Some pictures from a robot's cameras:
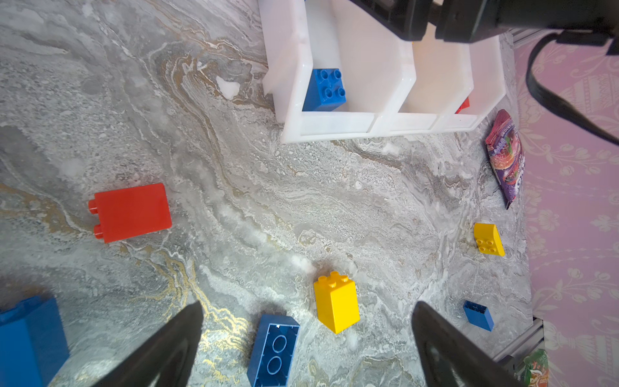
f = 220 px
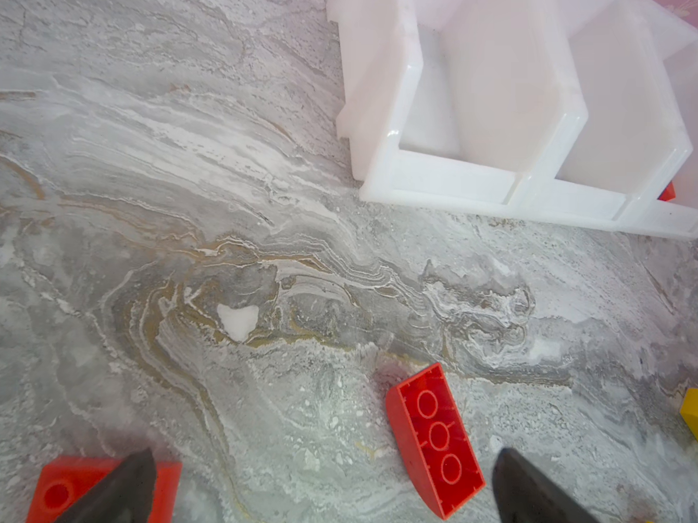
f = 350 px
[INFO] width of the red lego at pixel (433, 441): 0.04 meters
